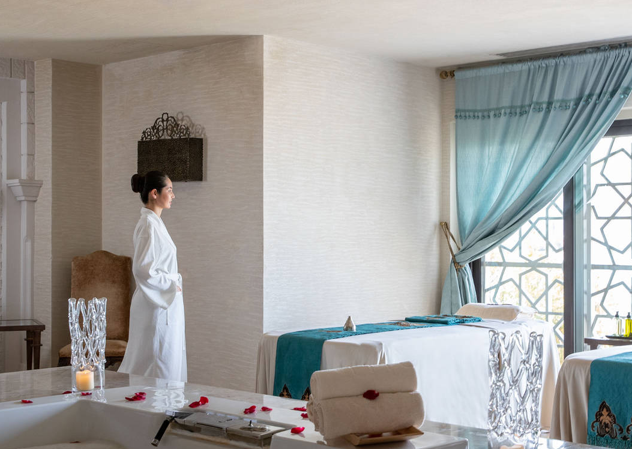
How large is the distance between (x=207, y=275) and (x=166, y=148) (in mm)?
875

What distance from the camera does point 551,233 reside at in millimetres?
6137

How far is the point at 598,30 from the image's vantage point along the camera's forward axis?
17.3ft

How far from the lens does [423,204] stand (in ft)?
21.1

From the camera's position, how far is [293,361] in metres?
4.43

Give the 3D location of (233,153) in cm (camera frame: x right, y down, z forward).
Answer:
(-52, -45, 548)

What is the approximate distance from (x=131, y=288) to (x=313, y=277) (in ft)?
4.65

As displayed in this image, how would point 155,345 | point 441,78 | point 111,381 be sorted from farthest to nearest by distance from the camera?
point 441,78 > point 155,345 > point 111,381

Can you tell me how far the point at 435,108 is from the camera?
6547 millimetres

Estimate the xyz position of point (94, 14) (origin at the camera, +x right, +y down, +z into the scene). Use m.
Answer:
(-1.22, -1.16, 4.82)

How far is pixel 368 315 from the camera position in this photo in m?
5.99

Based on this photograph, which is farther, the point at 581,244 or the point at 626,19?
the point at 581,244

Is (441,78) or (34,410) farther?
(441,78)

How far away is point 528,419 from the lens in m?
1.32

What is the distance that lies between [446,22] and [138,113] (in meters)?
2.28

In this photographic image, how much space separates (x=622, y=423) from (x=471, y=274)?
3.05 meters

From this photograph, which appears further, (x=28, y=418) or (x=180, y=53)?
(x=180, y=53)

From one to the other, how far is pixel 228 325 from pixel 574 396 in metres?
2.50

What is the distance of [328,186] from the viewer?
18.8ft

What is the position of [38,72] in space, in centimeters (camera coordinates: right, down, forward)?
(-196, -107, 621)

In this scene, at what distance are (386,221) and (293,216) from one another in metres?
0.90

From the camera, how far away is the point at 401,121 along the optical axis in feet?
20.5

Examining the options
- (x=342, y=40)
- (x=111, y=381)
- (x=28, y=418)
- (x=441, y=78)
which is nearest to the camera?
(x=28, y=418)
